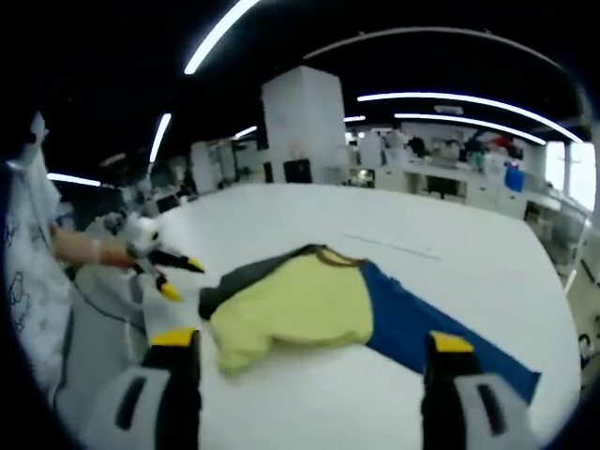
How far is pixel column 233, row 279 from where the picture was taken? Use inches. 15.6 inches
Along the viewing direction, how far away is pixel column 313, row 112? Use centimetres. 250.6 centimetres
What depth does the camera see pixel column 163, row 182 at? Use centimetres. 440.1 centimetres
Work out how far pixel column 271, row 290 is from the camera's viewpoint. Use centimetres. 37.1 centimetres
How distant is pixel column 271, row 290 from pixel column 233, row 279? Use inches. 3.6 inches
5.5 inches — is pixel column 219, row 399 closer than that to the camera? no
